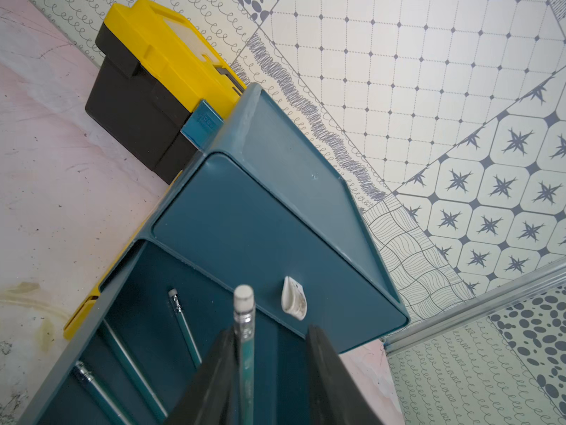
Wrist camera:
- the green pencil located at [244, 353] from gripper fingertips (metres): 0.017
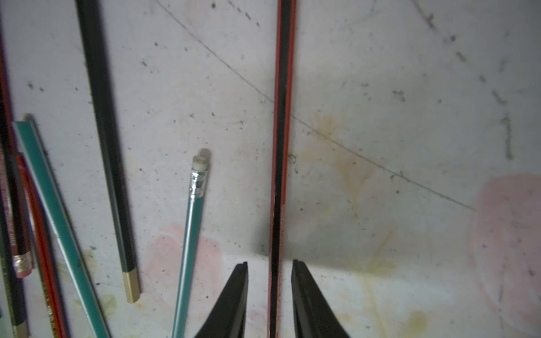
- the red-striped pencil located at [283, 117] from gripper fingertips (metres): 0.072
